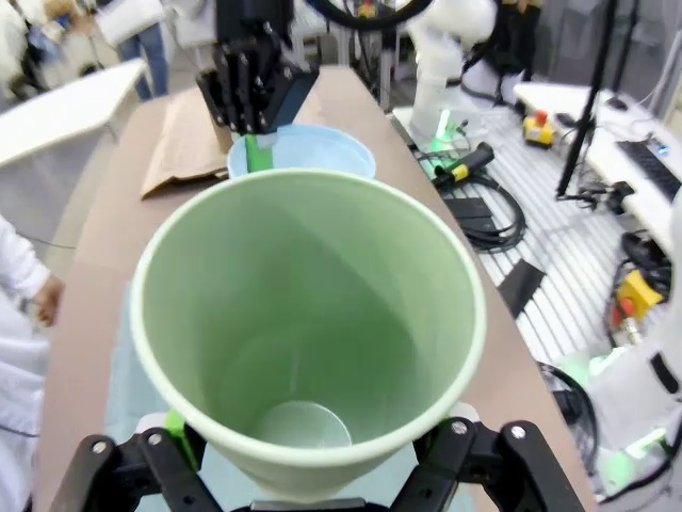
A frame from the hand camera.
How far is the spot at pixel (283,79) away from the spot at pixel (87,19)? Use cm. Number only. 403.8
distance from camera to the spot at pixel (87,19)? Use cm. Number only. 266.2
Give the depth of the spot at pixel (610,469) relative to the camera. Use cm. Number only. 38.6
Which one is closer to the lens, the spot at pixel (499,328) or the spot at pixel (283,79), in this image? spot at pixel (283,79)
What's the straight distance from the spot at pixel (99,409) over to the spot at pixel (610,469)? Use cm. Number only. 66.6
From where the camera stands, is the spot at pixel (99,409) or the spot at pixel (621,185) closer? spot at pixel (99,409)
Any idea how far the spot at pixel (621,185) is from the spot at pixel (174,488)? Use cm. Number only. 99.9
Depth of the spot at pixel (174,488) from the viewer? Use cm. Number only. 7.6
